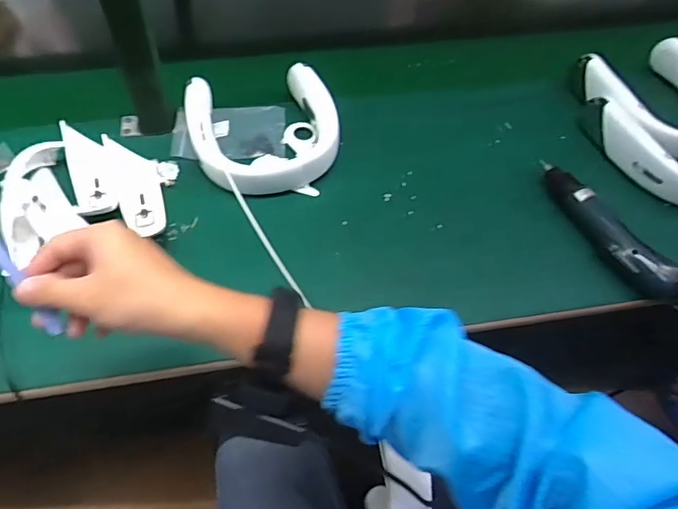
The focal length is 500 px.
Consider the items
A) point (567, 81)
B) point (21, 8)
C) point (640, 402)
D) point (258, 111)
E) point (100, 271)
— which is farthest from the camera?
point (21, 8)

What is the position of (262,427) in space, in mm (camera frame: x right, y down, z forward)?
(-54, 121, 349)

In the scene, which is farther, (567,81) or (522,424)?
(567,81)

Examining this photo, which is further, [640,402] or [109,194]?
[640,402]

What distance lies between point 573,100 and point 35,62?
207.5 centimetres

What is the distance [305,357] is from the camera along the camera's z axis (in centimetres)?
33.5

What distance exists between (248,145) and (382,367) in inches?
17.46

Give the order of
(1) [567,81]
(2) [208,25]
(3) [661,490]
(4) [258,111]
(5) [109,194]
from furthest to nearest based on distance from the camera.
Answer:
(2) [208,25] > (1) [567,81] > (4) [258,111] > (5) [109,194] > (3) [661,490]

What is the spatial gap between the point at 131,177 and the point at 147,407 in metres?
0.396

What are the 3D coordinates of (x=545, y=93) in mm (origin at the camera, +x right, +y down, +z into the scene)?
(344, -269, 865)

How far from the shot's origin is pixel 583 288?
684 mm

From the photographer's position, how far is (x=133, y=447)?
0.801 meters

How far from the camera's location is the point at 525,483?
0.300m

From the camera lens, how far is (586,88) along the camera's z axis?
0.748m

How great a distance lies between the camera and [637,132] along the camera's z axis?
0.646 metres

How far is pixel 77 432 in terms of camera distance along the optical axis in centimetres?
79.8

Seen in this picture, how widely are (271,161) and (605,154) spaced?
454 mm

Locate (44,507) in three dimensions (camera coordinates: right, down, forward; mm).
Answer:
(-479, 411, 782)

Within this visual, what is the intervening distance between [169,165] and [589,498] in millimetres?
558

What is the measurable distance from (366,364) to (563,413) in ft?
0.399

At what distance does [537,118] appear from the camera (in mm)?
886

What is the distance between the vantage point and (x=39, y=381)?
467 millimetres

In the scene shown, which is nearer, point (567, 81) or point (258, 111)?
point (258, 111)
